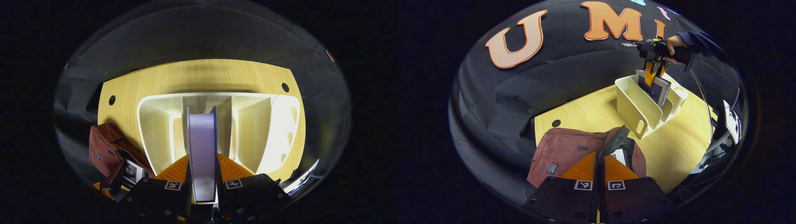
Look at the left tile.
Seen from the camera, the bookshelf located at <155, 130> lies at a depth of 22 cm.
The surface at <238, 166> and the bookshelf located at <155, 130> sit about 20 cm from each other.
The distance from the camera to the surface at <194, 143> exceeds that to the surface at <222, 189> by 6 cm.
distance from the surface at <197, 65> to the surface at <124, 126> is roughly 42 cm
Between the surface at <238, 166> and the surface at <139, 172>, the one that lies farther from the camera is the surface at <139, 172>.
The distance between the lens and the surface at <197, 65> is 36 cm.
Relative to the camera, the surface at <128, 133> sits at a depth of 32 cm.
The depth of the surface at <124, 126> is 33 cm.
